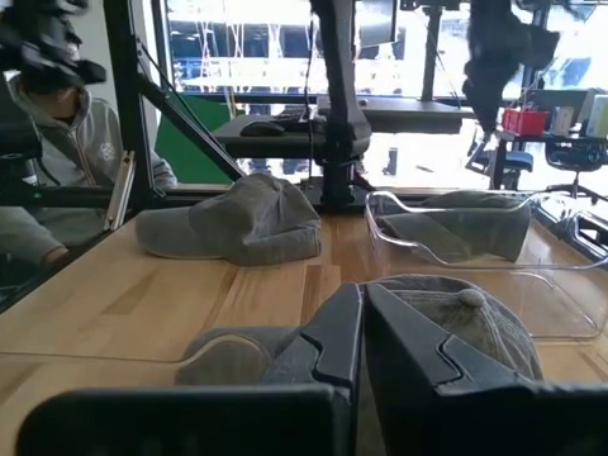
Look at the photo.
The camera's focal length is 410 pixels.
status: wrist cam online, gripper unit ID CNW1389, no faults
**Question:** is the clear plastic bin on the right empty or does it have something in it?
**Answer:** It has a grey fabric item in it.

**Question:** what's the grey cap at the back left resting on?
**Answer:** on the wooden tabletop

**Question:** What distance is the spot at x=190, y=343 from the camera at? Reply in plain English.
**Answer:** 393 mm from the camera.

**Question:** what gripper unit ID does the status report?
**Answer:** The gripper unit ID is CNW1389.

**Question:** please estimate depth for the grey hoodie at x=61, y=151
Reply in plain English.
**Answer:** 1399 mm or so.

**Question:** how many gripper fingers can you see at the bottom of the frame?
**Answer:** There are two gripper fingers.

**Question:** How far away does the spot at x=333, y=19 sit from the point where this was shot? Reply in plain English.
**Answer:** 648 mm, roughly.

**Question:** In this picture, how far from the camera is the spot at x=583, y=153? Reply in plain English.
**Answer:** The depth is 2918 mm.

